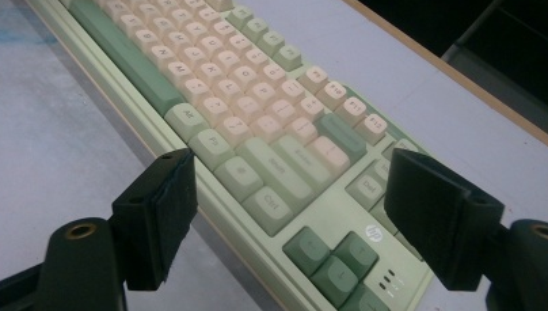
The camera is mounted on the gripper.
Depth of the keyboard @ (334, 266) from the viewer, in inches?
Its depth is about 5.5in.
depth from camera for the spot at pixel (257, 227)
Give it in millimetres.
Estimated at 149mm.
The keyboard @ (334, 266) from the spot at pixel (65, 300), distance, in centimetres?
~11.7cm
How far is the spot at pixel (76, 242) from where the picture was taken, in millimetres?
The spot at pixel (76, 242) sits about 61mm away.
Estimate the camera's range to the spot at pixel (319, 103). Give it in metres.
It's about 0.205m away.
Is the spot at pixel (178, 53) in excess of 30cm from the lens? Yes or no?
No.
